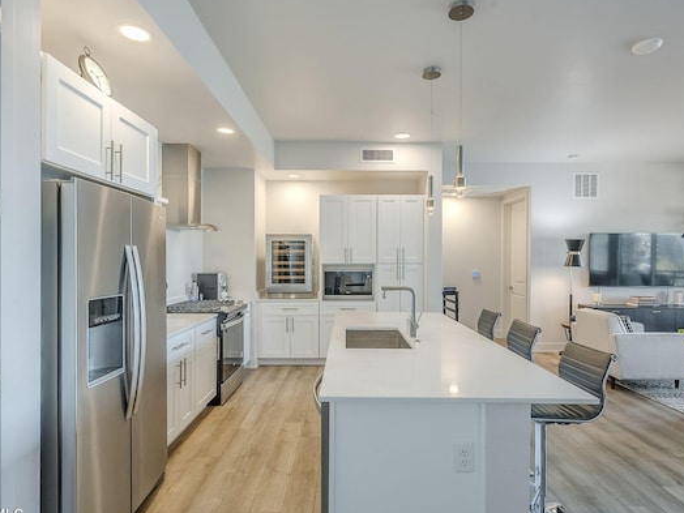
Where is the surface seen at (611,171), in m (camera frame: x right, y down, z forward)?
(4.21, -1.32, 6.18)

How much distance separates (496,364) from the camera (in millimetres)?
1996

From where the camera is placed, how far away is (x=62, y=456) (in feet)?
5.18

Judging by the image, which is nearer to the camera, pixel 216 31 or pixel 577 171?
pixel 216 31

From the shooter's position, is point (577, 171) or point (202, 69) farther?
point (577, 171)

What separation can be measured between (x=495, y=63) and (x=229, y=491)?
11.6ft

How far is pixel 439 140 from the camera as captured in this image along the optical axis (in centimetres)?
509

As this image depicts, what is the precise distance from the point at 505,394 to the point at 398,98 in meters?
3.04

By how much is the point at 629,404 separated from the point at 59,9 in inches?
210

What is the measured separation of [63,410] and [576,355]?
244 centimetres

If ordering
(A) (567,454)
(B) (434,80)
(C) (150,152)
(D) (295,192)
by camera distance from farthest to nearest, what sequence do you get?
(D) (295,192)
(B) (434,80)
(A) (567,454)
(C) (150,152)

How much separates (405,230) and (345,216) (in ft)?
2.69

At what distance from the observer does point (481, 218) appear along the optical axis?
7404mm

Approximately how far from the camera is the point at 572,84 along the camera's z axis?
3482 millimetres

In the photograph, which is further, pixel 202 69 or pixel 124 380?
pixel 202 69

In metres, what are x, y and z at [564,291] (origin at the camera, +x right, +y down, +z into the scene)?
(3.49, 0.55, 6.19)

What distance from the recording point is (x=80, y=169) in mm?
1750

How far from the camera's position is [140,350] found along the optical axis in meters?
2.00

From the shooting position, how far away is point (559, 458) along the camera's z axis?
2.82 meters

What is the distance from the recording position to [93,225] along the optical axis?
1694 mm

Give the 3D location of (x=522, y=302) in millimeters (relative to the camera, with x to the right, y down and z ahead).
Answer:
(2983, 754, 6519)

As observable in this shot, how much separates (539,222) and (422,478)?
5580mm

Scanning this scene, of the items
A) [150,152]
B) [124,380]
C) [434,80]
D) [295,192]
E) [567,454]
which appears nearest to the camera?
[124,380]
